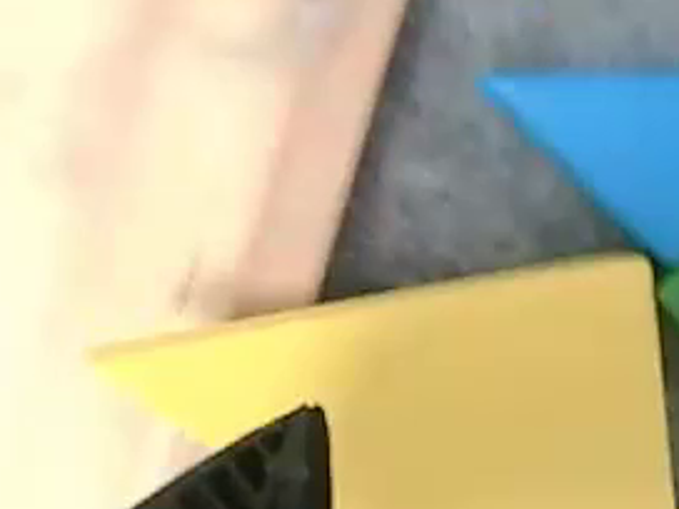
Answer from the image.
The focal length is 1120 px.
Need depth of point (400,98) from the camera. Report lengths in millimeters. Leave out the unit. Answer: 148
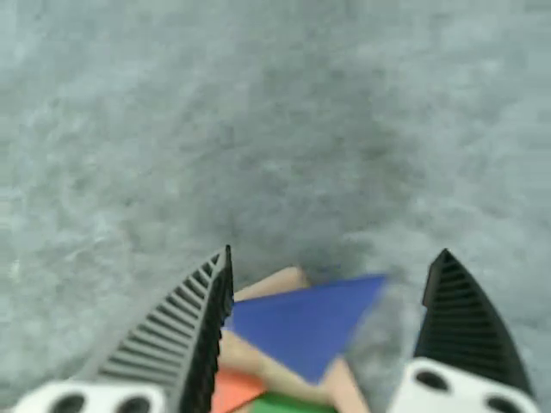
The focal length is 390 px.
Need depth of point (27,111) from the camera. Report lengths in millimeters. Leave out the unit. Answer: 132
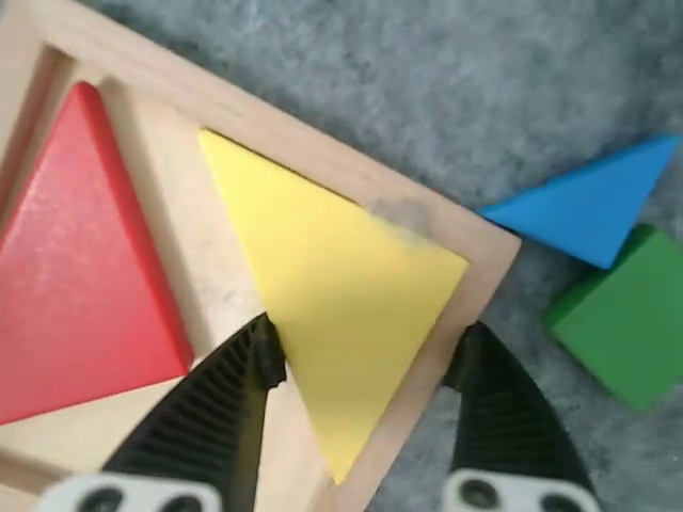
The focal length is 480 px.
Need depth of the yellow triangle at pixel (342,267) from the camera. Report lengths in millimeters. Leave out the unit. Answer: 116
